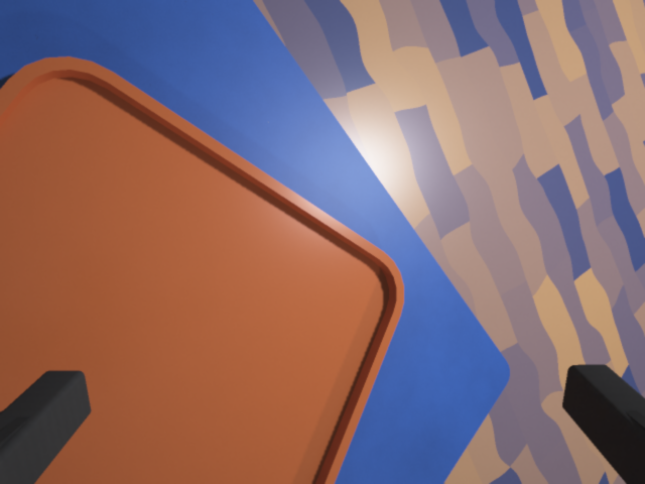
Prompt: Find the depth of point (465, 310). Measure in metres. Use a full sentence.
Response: The distance from the camera to point (465, 310) is 0.357 metres.

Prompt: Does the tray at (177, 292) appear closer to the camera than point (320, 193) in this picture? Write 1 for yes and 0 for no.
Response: 1

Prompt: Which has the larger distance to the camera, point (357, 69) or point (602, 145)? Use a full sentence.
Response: Between point (602, 145) and point (357, 69), the one that lies farther from the camera is point (602, 145).

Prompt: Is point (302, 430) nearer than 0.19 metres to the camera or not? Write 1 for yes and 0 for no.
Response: 0

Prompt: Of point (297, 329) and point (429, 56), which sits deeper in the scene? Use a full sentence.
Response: Of point (297, 329) and point (429, 56), the one sitting further away is point (429, 56).

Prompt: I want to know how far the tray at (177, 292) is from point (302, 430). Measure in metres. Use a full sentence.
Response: From the tray at (177, 292) to point (302, 430) it is 0.120 metres.

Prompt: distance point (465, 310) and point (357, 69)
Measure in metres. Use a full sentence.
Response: The segment joining point (465, 310) and point (357, 69) has a length of 0.210 metres.

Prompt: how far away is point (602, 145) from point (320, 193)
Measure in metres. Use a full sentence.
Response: Point (602, 145) lies at a distance from point (320, 193) of about 0.350 metres.

